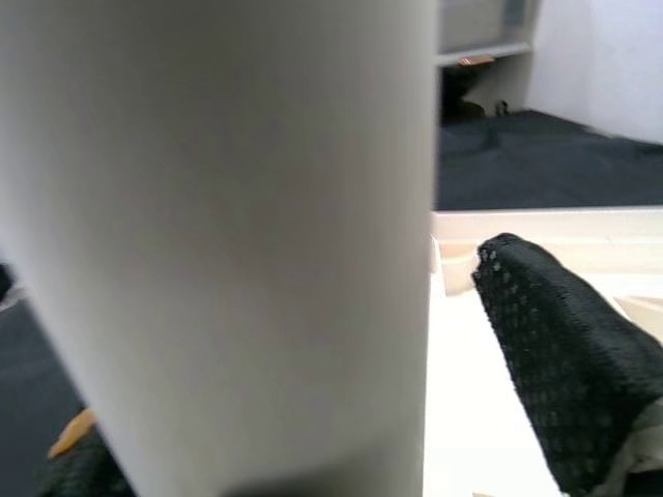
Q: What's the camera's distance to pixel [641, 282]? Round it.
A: I'd say 0.30 metres.
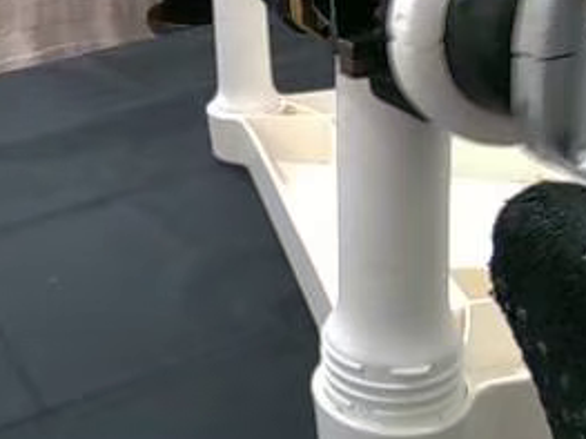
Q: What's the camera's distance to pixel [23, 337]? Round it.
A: I'd say 0.43 metres.
